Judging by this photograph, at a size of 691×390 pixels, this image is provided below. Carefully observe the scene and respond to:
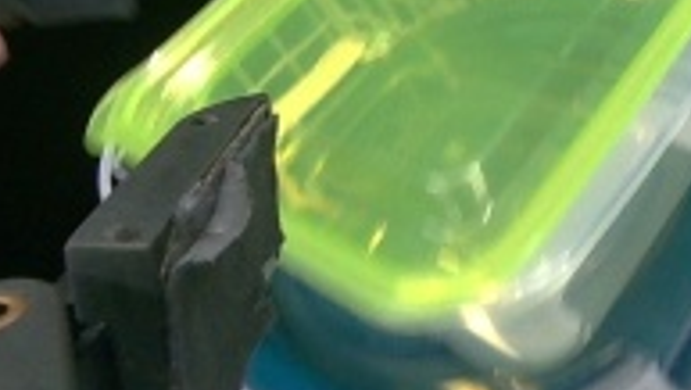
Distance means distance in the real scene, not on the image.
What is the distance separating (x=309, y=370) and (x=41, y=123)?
102.9 centimetres

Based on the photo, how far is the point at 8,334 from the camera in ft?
0.236

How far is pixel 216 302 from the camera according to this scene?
8.4 centimetres

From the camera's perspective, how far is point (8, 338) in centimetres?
7.1

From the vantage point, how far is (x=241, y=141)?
0.316 feet

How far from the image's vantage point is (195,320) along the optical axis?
0.261 ft

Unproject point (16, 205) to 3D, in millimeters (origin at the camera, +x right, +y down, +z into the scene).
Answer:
(-447, 10, 1154)

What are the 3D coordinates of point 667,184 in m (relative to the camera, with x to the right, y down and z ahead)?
(0.071, -0.002, 0.166)

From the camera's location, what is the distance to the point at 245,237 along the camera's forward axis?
0.296ft

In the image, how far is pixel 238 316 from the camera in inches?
3.54

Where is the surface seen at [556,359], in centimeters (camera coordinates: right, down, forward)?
(4.4, 3.4, 16.1)

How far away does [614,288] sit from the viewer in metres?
0.162

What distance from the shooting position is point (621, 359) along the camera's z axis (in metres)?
0.155
